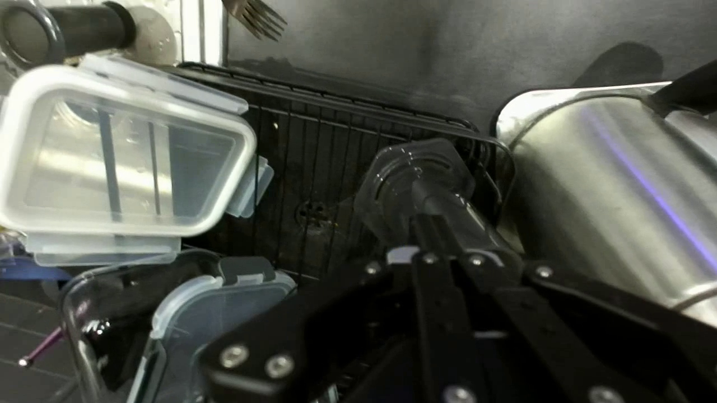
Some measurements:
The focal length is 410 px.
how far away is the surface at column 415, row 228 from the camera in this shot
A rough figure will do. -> Around 0.16 meters.
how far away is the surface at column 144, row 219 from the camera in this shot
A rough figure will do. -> Around 0.37 meters.
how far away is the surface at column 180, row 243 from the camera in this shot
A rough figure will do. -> Around 0.40 meters.
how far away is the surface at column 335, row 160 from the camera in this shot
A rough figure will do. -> Around 0.40 meters.
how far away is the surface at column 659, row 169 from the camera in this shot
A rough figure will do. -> Around 0.24 meters.
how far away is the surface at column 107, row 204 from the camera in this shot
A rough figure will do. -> Around 0.35 meters.
